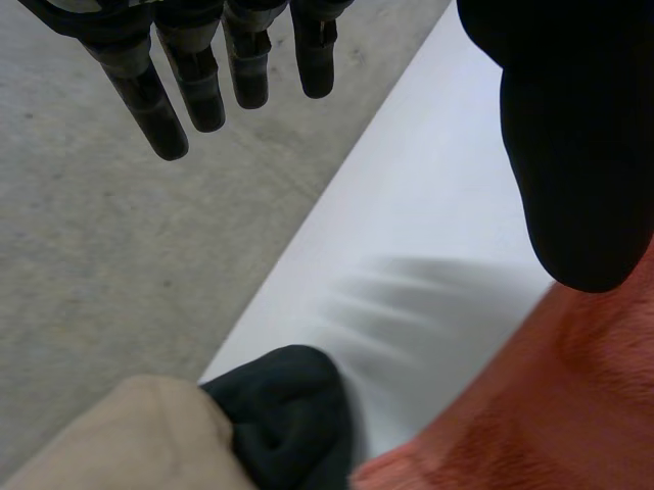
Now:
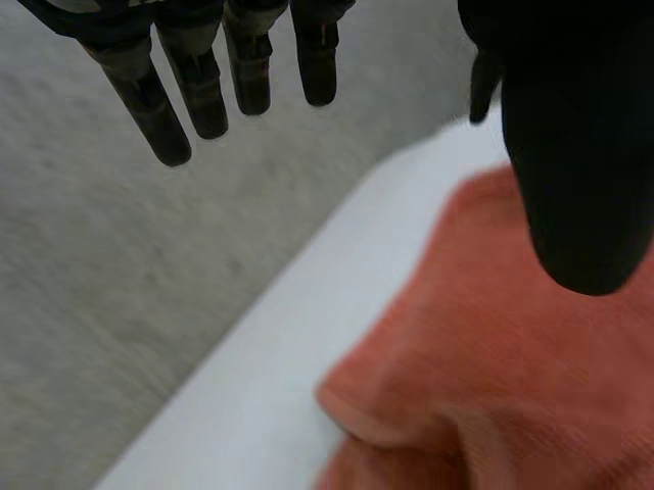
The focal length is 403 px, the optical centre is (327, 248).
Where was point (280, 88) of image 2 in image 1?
out of view
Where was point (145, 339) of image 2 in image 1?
[282, 137]
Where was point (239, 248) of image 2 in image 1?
[360, 34]
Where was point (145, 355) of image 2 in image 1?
[286, 154]
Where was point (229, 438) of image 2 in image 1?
[417, 178]
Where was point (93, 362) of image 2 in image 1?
[238, 162]
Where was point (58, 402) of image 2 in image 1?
[216, 200]
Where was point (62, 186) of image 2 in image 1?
out of view
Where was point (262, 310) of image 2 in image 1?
[399, 95]
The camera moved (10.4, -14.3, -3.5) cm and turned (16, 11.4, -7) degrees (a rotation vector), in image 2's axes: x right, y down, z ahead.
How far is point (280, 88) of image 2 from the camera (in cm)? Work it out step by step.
Match in image 1: out of view, so can't triangulate
Depth by eye ≈ 79.7 cm
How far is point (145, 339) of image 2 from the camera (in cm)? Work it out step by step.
Match in image 1: (282, 137)
Lens distortion: small
With the camera's turn undone = (282, 137) rotated by (-16, -11.4, 7) degrees = (208, 241)
Parallax in y = 241 − 339 = -98 px
Pixels from centre = 241 − 248 = -7 px
Depth = (focal length × move down − pixels from centre × move ahead) ÷ parallax = (403 × (-14.3) − (-7) × (-3.5)) ÷ (-98) = (-5762.9 − 24.5) ÷ (-98) = -5787.4 ÷ (-98) = 59.1 cm
